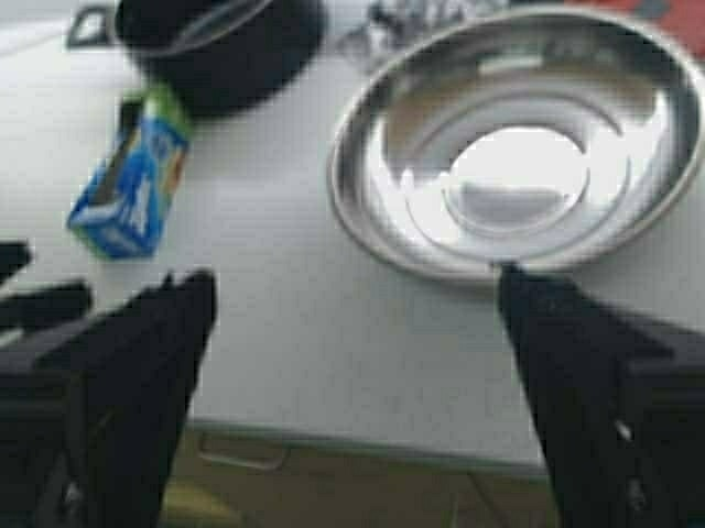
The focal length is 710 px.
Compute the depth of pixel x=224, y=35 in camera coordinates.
25.1 in
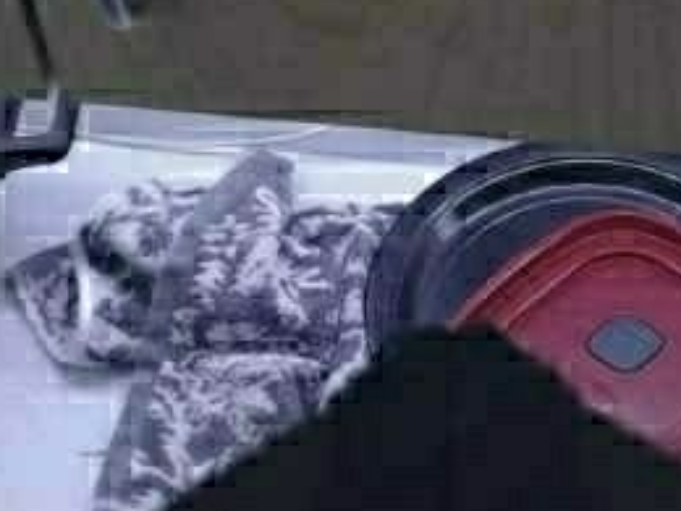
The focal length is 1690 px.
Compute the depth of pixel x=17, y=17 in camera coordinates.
14.8 in
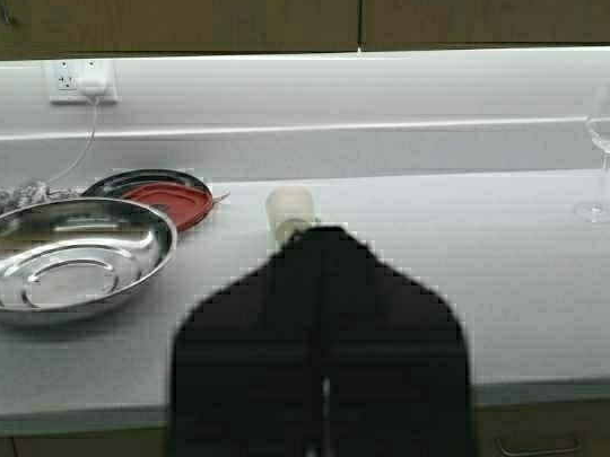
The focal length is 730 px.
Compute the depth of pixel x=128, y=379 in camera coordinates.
29.8 in
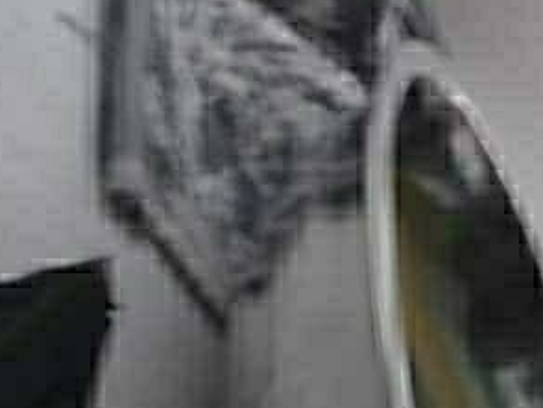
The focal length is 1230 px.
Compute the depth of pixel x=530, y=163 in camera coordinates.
23.6 in
